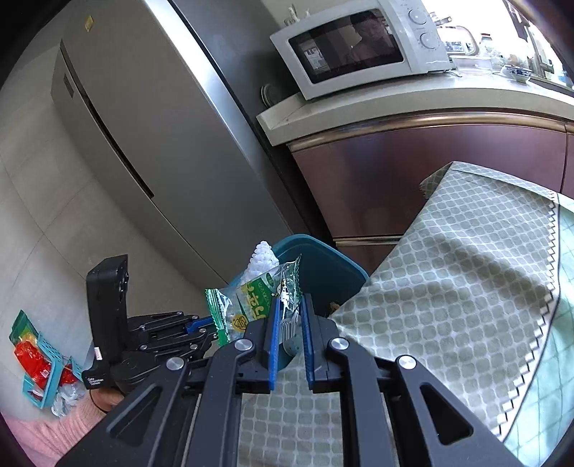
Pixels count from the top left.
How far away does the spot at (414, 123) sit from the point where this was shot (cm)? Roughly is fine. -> 33 cm
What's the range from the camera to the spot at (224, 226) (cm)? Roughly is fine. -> 67 cm
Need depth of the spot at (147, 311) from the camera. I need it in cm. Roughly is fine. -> 105 cm
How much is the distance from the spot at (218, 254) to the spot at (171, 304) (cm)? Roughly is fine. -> 64 cm
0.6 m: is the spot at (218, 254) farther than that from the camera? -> yes
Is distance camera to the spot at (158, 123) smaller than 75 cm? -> yes
